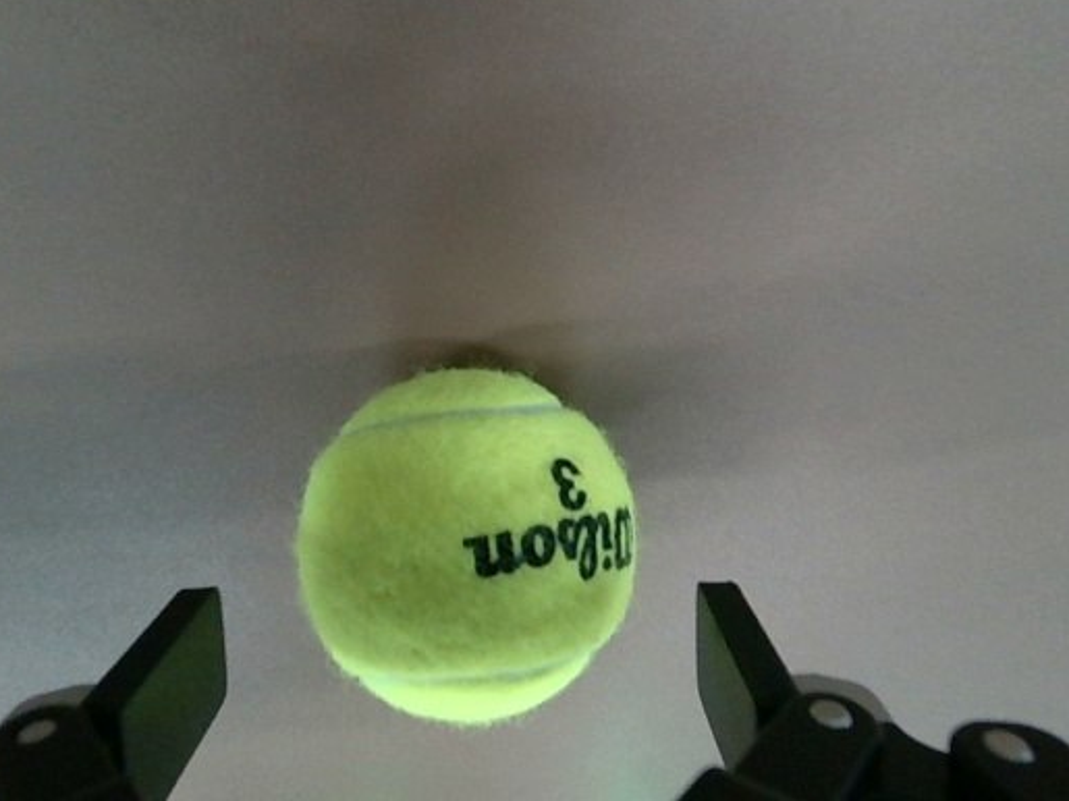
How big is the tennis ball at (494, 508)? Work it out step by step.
Physical size ≈ 6.2 cm
Edge pixels: (358, 680), (573, 411)
Size in the image = √((573 − 358)² + (680 − 411)²) = 344 px
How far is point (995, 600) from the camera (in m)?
0.221
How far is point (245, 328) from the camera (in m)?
0.170
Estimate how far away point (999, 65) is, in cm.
14.3
